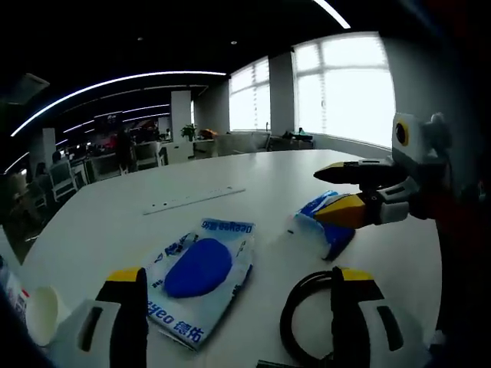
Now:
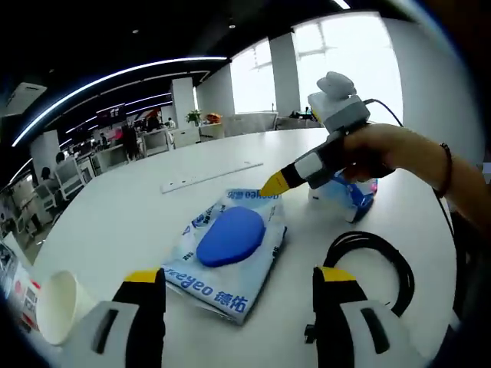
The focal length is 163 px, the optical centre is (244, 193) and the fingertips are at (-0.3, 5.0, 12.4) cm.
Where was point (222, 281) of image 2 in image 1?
[183, 311]
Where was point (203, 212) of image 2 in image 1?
[177, 241]
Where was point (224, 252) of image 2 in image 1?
[189, 284]
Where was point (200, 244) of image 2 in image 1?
[169, 273]
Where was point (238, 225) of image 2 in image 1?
[207, 258]
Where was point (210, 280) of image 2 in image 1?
[173, 309]
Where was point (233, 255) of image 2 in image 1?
[197, 288]
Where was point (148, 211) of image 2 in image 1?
[127, 232]
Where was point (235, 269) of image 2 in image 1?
[197, 302]
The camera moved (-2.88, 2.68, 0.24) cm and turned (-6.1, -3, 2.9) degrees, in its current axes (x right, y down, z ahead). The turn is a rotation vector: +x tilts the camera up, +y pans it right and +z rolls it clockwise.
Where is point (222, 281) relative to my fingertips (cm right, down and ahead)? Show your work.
Same point in image 1: (183, 311)
Lens distortion: too large to triangulate
Estimated depth: about 14.1 cm
Right of the camera: about -2.2 cm
Down from the camera: about 8.5 cm
From the fingertips = (right, down, depth) - fingertips = (-2.2, 8.5, 14.1) - (-0.3, 5.0, 12.4) = (-1.9, 3.5, 1.7) cm
If I closed now, would that point be between the fingertips? no
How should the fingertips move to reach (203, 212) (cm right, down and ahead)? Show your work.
Same point in image 1: (177, 241)
Lens distortion: too large to triangulate
Estimated depth: about 25.6 cm
Right of the camera: about -6.6 cm
Down from the camera: about 3.0 cm
From the fingertips = (right, down, depth) - fingertips = (-6.6, 3.0, 25.6) - (-0.3, 5.0, 12.4) = (-6.3, -2.0, 13.2) cm
If I closed now, would that point be between the fingertips? no
